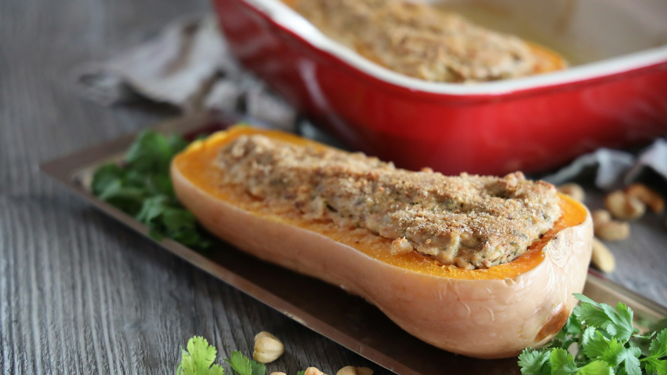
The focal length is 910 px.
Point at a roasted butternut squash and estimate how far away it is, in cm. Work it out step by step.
Pixel: (405, 277)
Endpoints: (178, 193), (568, 313)
Size in the image = sqrt((568 - 178)**2 + (313 - 193)**2) = 408 px
Actual size ~ 17.6 cm
Distance from the camera = focal length * actual size / size in the image = 910 * 17.6 / 408 = 39.3 cm
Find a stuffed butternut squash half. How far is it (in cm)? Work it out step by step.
Pixel: (398, 237)
Endpoints: (171, 166), (578, 290)
Size in the image = sqrt((578 - 171)**2 + (290 - 166)**2) = 425 px
Actual size ~ 18.9 cm
Distance from the camera = focal length * actual size / size in the image = 910 * 18.9 / 425 = 40.5 cm
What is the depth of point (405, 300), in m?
0.39
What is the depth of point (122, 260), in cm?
47.4
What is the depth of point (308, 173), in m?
0.44
